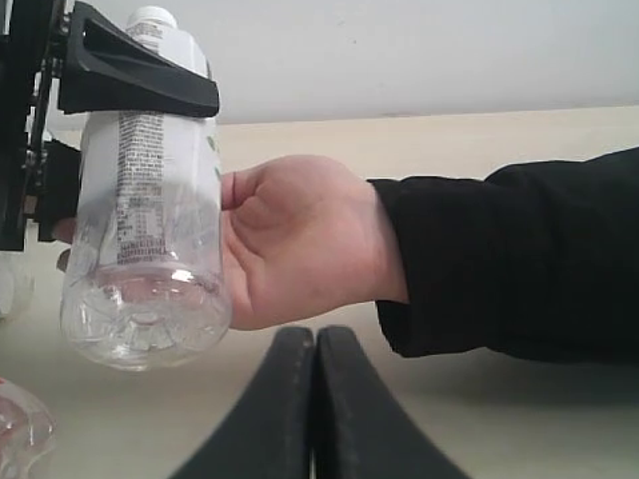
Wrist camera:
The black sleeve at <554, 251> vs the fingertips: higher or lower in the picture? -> higher
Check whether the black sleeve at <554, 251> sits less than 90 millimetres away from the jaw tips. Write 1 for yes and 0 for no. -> 0
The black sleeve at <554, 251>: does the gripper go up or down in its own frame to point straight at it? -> down
